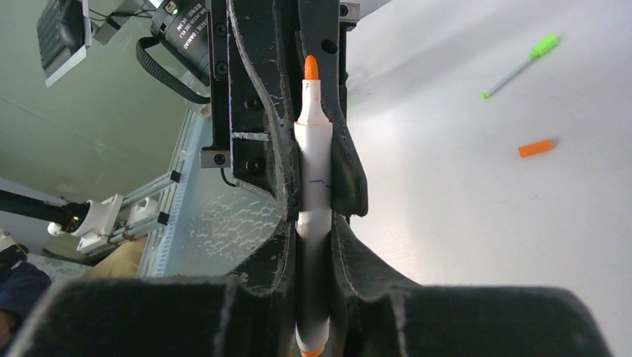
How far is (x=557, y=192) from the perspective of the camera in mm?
329

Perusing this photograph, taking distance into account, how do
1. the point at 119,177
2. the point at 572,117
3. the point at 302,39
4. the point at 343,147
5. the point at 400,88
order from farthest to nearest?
the point at 119,177 > the point at 400,88 > the point at 572,117 > the point at 302,39 > the point at 343,147

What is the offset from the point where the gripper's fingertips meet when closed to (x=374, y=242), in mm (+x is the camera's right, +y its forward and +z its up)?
(76, 280, -69)

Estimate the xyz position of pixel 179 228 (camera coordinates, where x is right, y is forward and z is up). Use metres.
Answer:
(-0.320, 0.740, -0.116)

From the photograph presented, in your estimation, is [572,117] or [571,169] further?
[572,117]

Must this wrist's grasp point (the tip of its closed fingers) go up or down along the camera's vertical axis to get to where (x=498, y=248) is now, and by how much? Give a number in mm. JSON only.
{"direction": "down", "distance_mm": 57}

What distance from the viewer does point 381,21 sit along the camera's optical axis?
64.5 cm

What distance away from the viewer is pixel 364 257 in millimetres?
90

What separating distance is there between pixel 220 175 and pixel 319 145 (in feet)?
2.201

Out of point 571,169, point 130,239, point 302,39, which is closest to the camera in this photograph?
point 302,39

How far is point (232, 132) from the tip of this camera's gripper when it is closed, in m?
0.056

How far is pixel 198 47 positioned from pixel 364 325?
225mm

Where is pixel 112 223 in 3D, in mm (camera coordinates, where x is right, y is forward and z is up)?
(-595, 918, -129)

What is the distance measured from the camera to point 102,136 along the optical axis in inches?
63.05

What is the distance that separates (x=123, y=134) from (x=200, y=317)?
74.09 inches

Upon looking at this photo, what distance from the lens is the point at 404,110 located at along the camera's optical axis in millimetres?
502

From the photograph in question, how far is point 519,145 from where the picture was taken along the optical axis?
373mm

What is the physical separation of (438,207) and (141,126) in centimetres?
162.0

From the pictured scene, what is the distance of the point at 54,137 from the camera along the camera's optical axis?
153.9cm

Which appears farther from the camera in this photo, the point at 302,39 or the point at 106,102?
the point at 106,102

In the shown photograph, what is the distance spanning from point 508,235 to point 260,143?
0.303m

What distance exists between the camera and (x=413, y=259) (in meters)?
0.387

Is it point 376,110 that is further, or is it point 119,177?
point 119,177

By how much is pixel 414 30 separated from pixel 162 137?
4.852 feet

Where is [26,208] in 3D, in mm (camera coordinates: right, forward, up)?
(-732, 796, -75)

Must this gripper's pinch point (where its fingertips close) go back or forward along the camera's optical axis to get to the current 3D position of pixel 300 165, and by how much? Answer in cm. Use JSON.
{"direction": "back", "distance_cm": 4.5}

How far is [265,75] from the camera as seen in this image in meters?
0.126
